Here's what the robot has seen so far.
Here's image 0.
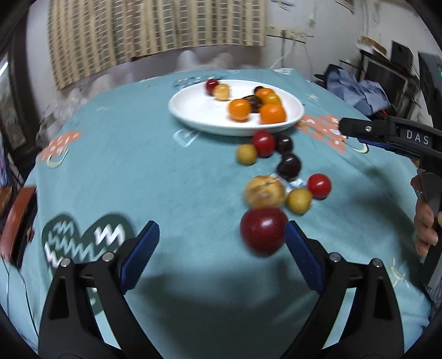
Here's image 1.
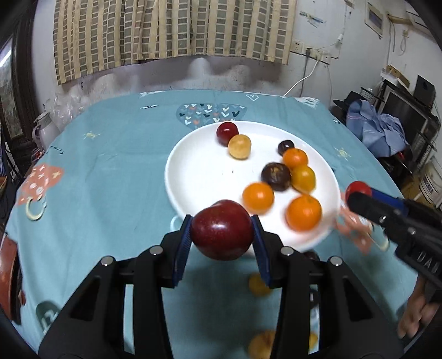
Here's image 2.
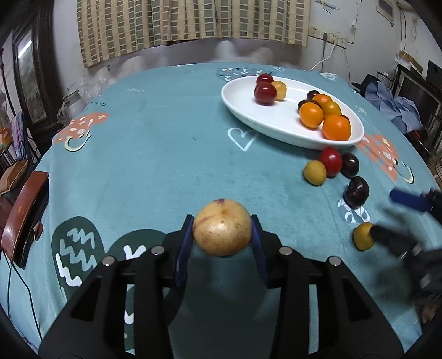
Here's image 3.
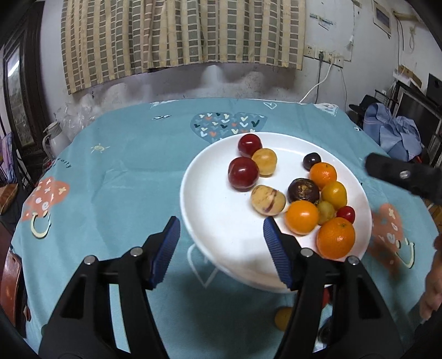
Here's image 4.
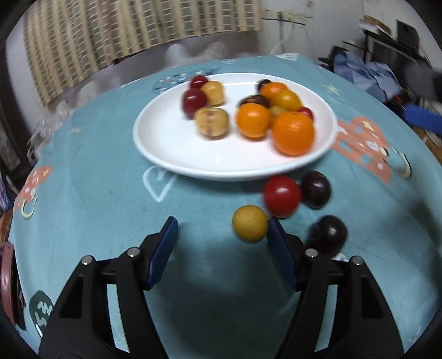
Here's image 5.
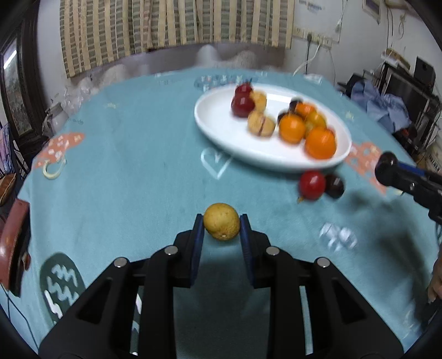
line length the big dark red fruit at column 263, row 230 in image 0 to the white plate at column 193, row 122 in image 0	7 in
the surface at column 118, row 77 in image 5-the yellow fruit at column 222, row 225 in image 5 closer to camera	The yellow fruit at column 222, row 225 in image 5
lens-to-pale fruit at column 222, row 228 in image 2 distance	4 in
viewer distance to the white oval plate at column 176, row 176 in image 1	9 in
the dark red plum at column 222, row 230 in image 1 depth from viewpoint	4 in
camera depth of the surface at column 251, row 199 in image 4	6 in
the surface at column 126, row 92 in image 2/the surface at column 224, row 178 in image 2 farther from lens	The surface at column 126, row 92 in image 2
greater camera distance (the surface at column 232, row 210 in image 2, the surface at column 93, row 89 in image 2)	The surface at column 93, row 89 in image 2
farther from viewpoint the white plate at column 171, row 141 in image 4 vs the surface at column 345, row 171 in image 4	The white plate at column 171, row 141 in image 4
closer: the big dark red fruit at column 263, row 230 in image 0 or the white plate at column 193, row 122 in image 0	The big dark red fruit
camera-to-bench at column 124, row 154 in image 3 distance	12 in
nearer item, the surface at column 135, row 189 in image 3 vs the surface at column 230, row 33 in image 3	The surface at column 135, row 189 in image 3
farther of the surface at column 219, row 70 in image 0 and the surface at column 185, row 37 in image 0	The surface at column 185, row 37 in image 0
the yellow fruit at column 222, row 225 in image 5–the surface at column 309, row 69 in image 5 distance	51 in
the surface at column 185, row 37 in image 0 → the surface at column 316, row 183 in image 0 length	43 in
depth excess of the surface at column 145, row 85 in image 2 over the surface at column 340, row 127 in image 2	8 in
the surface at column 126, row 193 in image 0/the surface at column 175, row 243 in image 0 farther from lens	The surface at column 126, row 193 in image 0
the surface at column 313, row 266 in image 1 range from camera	3 in
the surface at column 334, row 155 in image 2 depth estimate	6 in
